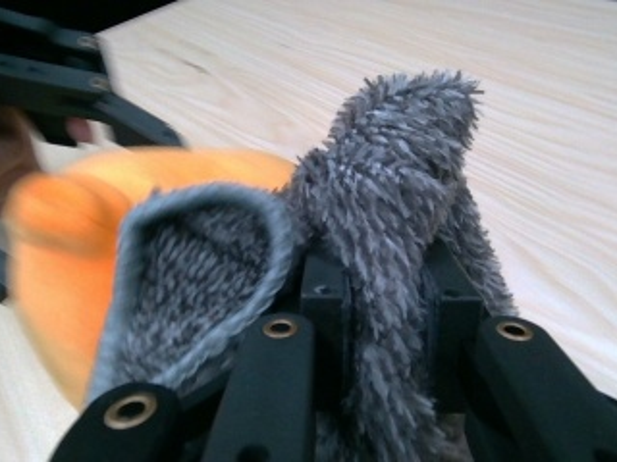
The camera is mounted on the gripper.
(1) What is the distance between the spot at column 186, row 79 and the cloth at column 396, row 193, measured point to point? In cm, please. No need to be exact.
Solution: about 37 centimeters
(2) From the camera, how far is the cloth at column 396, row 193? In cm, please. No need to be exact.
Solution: about 8 centimeters
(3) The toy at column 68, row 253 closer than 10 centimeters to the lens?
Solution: no
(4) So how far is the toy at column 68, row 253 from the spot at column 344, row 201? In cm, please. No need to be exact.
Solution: about 9 centimeters
